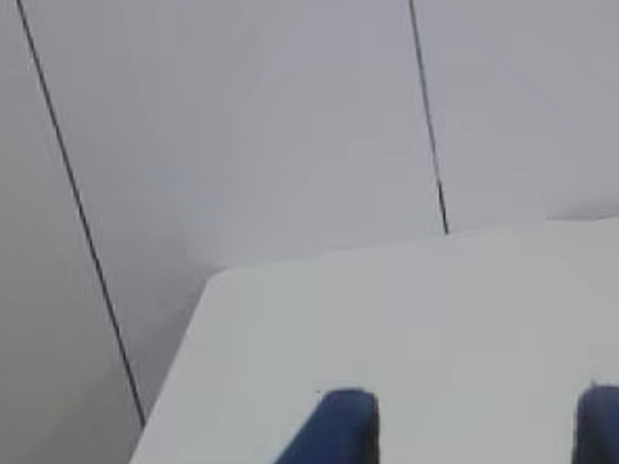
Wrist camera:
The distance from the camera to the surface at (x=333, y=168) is 117.5 centimetres.
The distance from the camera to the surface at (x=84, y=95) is 115.1 centimetres.
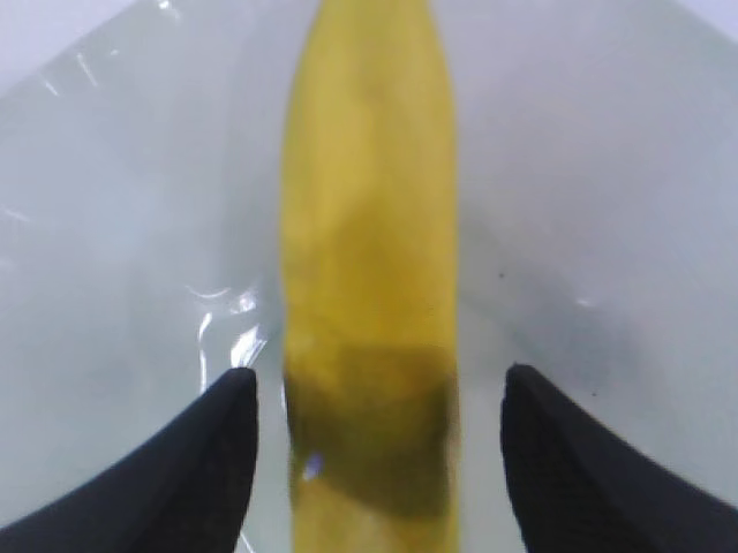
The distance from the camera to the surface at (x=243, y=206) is 16.1 centimetres.
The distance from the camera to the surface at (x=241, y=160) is 16.2 centimetres.
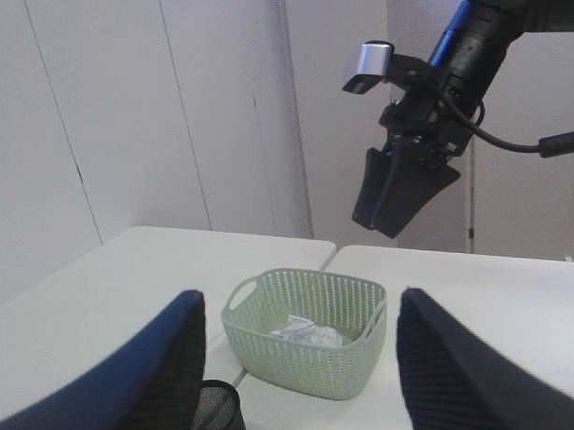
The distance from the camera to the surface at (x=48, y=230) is 103.9 centimetres.
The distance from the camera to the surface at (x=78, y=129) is 108.1 centimetres.
